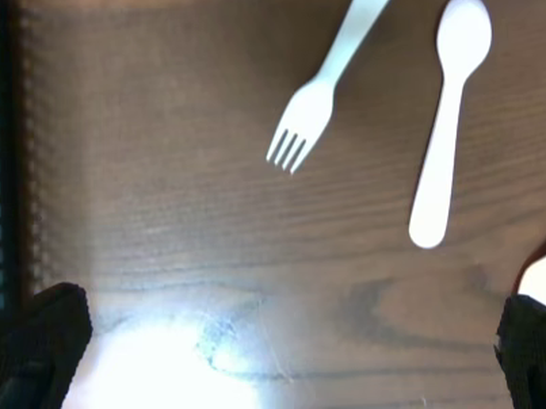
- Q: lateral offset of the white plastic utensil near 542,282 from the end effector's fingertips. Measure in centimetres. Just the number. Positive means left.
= -15.4
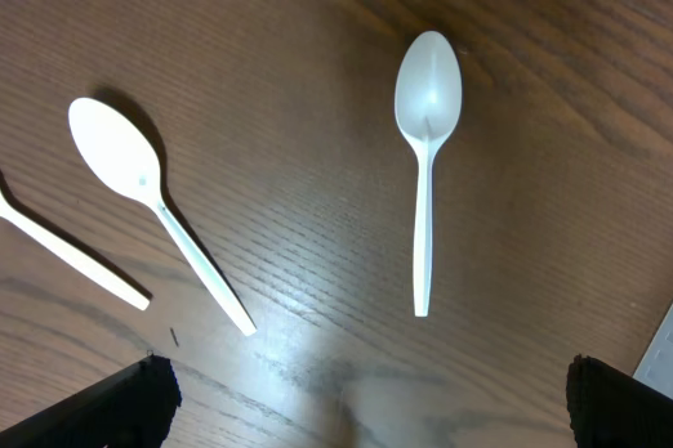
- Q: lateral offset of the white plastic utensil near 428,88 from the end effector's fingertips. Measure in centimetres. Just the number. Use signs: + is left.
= -3.5
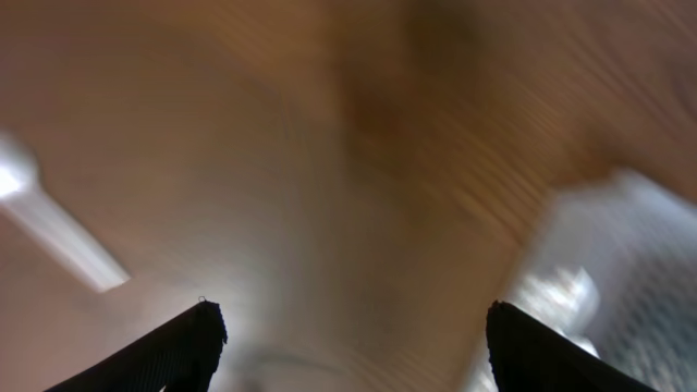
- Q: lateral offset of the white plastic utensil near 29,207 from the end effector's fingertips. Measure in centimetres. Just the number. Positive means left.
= 26.2
